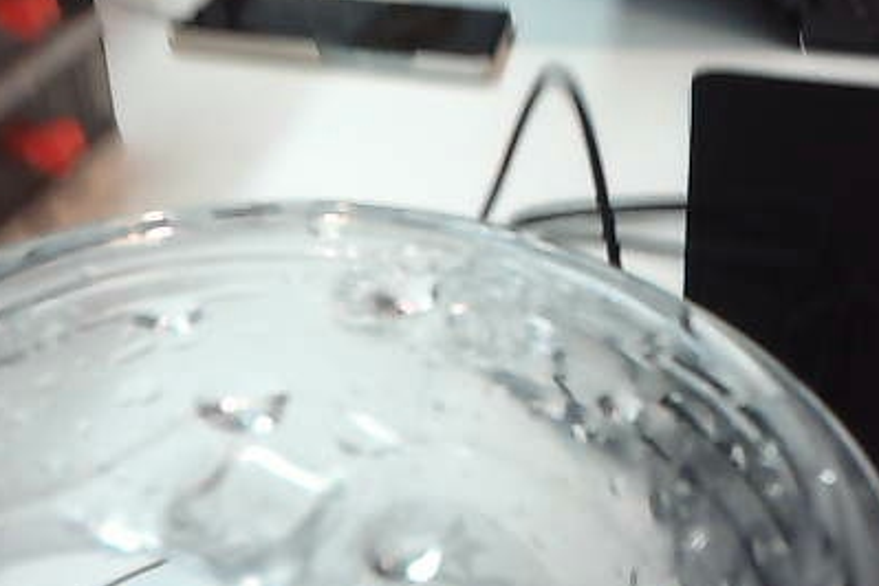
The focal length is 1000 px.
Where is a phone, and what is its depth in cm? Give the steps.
Location: (280, 23)
Opposite edges: (191, 19), (509, 44)
Size in pixels = sqrt((509 - 191)^2 + (44 - 19)^2) = 319 px
Actual size: about 15.9 cm
Depth = focal length * actual size / size in pixels = 1000 * 15.9 / 319 = 49.8 cm
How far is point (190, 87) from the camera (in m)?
0.458
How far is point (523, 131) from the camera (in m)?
0.426
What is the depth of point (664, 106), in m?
0.448
